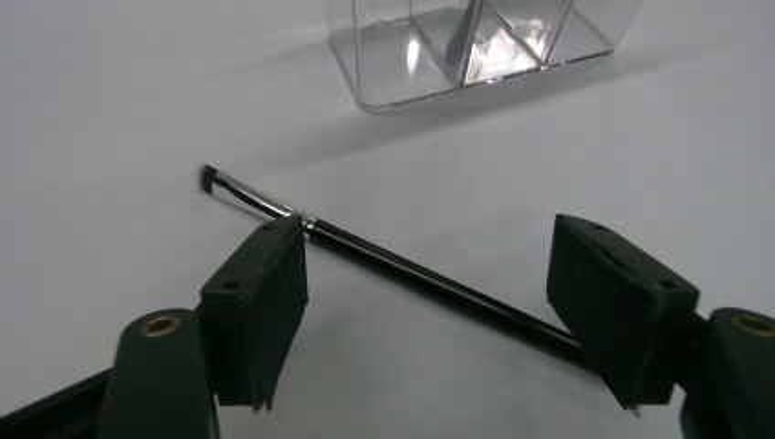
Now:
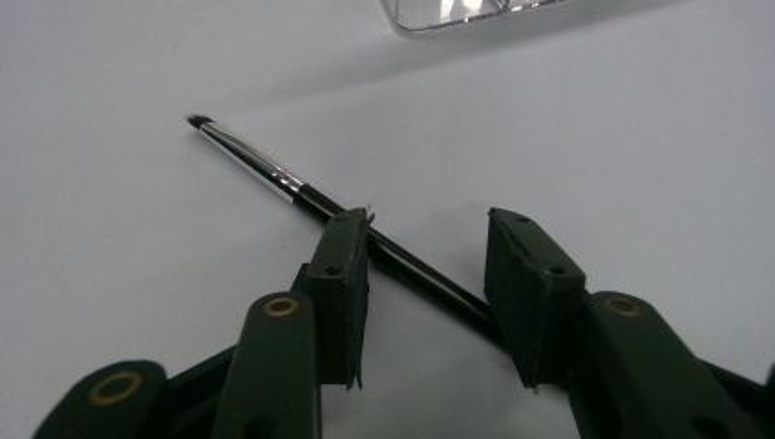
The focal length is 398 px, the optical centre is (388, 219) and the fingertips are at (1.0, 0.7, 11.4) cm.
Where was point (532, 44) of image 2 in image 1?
[488, 118]
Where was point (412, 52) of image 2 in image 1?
[375, 127]
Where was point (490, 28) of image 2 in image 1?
[448, 104]
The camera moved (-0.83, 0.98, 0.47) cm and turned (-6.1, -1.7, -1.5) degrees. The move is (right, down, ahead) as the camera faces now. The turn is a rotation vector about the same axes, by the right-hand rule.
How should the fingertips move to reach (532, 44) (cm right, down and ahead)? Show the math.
In image 1: (488, 118)
Lens distortion: small
Without the rotation = (488, 118) rotated by (6.1, 1.7, 1.5) degrees = (508, 73)
Parallax in y = 73 − 44 = 29 px
Pixels from centre = 73 − 219 = -146 px
Depth = (focal length × move down − pixels from centre × move ahead) / parallax = (398 × 0.98 − (-146) × 0.47) / 29 = (390.04 − (-68.62)) / 29 = 458.66 / 29 = 15.8 cm
Right of the camera = (x − centre x) × depth / focal length = (532 − 388) × 15.8 / 398 = 5.7 cm
Down from the camera = (y − centre y) × depth / focal length = (44 − 219) × 15.8 / 398 = -6.9 cm
Offset = (right, down, depth) − fingertips = (5.7, -6.9, 15.8) − (1.0, 0.7, 11.4) = (4.7, -7.6, 4.4) cm
Is that point where the fingertips would close? no
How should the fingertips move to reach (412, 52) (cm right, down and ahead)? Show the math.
In image 1: (375, 127)
Lens distortion: small
Without the rotation = (375, 127) rotated by (6.1, 1.7, 1.5) degrees = (390, 81)
Parallax in y = 81 − 52 = 29 px
Pixels from centre = 81 − 219 = -138 px
Depth = (focal length × move down − pixels from centre × move ahead) / parallax = (398 × 0.98 − (-138) × 0.47) / 29 = (390.04 − (-64.86)) / 29 = 454.9 / 29 = 15.7 cm
Right of the camera = (x − centre x) × depth / focal length = (412 − 388) × 15.7 / 398 = 0.9 cm
Down from the camera = (y − centre y) × depth / focal length = (52 − 219) × 15.7 / 398 = -6.6 cm
Offset = (right, down, depth) − fingertips = (0.9, -6.6, 15.7) − (1.0, 0.7, 11.4) = (-0.1, -7.3, 4.3) cm
Is that point where the fingertips would close? no
